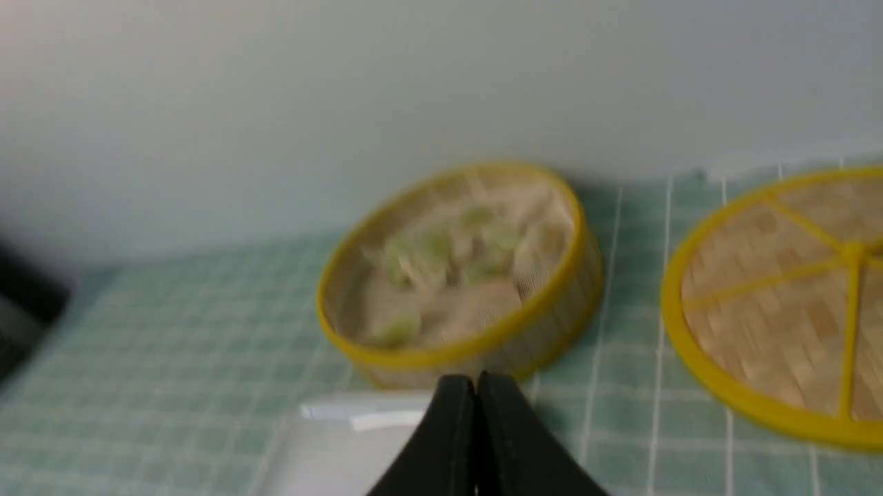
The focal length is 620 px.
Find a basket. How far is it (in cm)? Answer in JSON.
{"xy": [519, 343], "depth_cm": 48.4}
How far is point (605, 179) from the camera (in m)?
0.636
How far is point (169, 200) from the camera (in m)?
0.825
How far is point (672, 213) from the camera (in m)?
0.577
